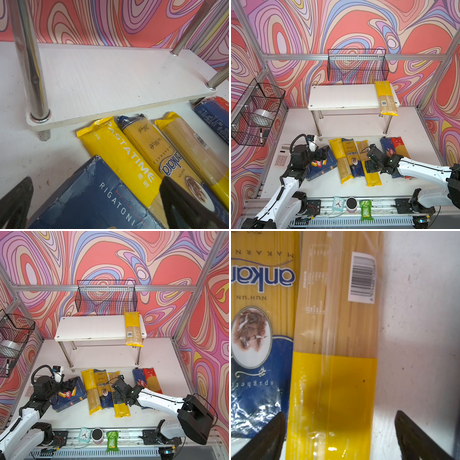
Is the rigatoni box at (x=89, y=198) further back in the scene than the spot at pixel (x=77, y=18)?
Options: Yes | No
No
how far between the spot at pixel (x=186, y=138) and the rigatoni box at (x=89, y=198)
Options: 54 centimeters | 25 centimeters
25 centimeters
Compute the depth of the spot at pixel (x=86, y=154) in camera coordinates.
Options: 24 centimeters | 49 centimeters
24 centimeters
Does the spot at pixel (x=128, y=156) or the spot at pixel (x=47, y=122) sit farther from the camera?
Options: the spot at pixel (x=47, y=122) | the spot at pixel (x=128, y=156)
the spot at pixel (x=128, y=156)
